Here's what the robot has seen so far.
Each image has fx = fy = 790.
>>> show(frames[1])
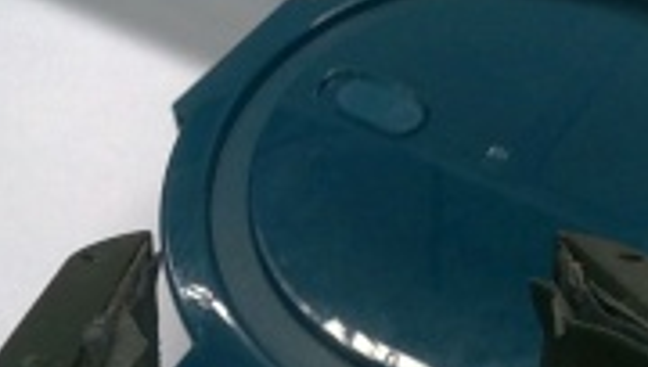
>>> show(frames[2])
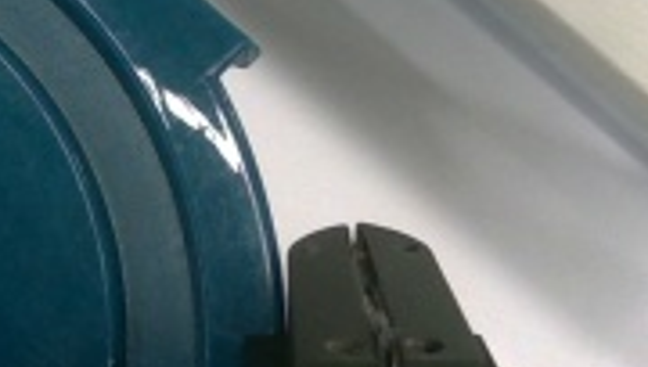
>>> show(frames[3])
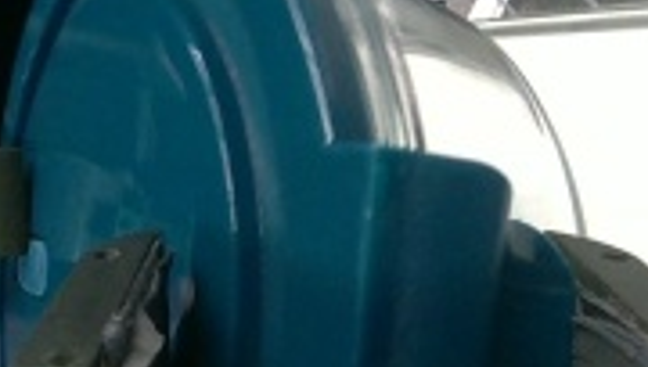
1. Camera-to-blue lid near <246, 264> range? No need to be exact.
about 9 cm
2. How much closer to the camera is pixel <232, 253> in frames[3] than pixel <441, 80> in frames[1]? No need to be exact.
10 cm
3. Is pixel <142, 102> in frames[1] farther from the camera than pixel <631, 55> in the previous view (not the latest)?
yes
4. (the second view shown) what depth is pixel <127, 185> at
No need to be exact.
about 11 cm
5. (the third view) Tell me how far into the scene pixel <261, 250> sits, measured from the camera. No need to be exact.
about 9 cm
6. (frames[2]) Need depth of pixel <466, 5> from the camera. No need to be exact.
about 19 cm
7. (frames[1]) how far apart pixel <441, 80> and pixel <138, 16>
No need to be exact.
about 18 cm
